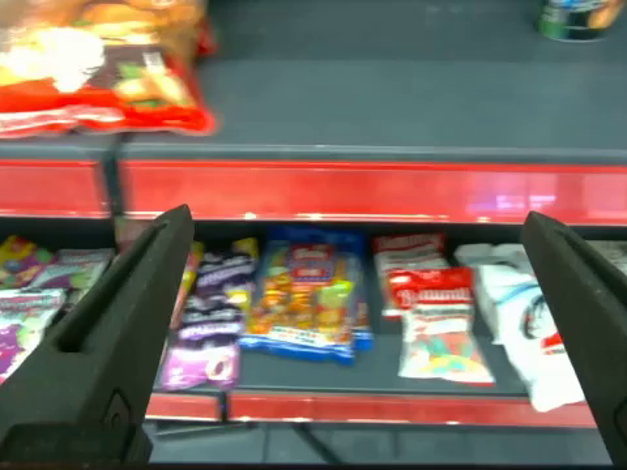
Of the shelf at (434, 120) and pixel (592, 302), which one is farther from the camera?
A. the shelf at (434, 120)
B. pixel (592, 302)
A
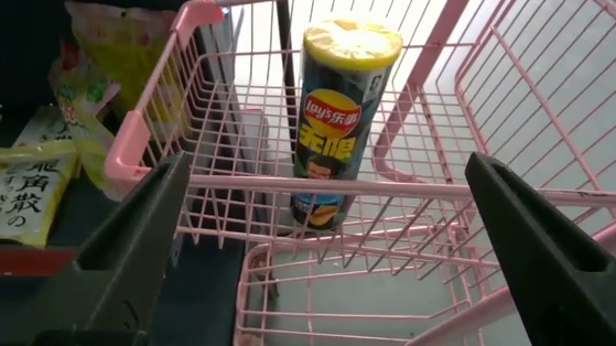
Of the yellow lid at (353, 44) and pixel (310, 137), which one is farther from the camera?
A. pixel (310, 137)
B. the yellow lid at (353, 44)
A
